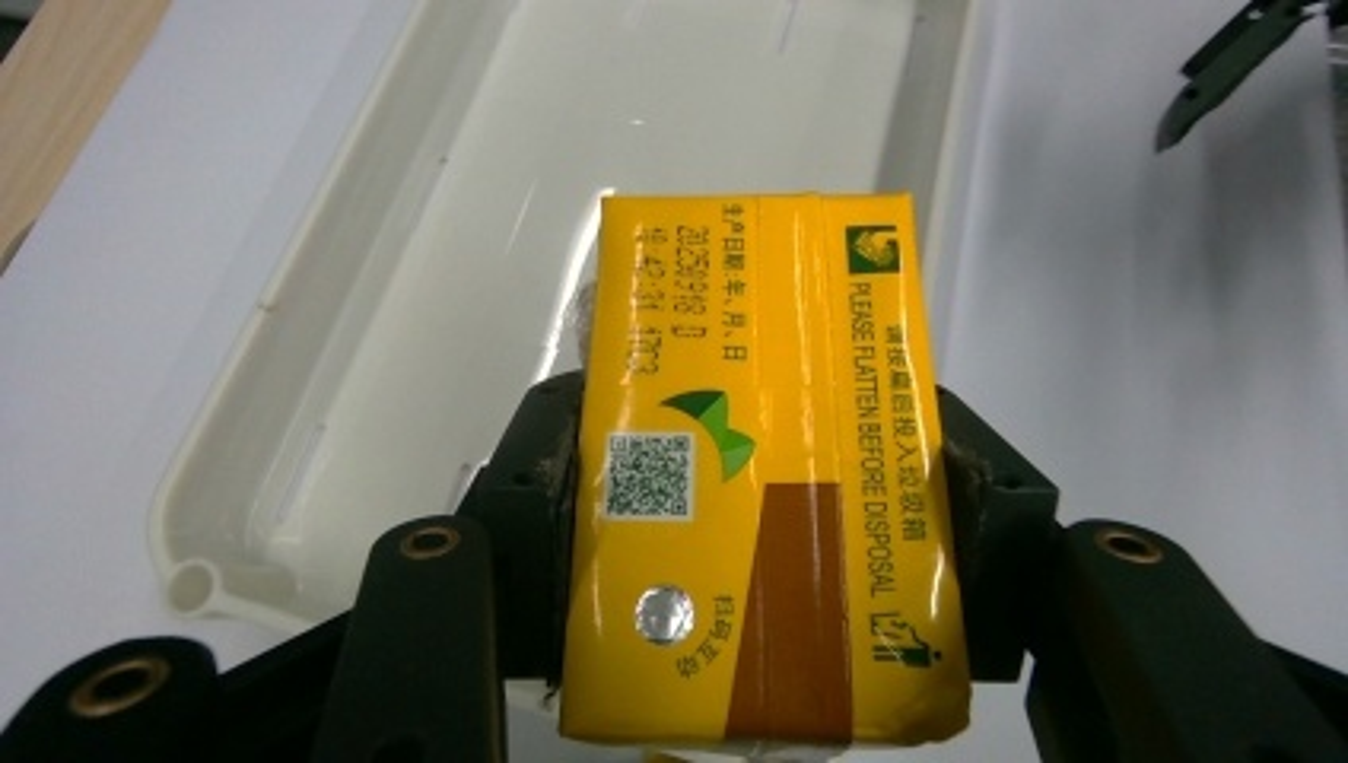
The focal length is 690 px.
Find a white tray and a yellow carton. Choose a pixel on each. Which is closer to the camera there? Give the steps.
White tray: pixel (548, 103), depth ≈ 28.4 cm
Yellow carton: pixel (764, 627), depth ≈ 7.3 cm
Comparison: 7.3 < 28.4
Answer: yellow carton
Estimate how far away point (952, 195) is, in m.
0.262
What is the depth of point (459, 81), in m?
0.282
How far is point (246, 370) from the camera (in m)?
0.214
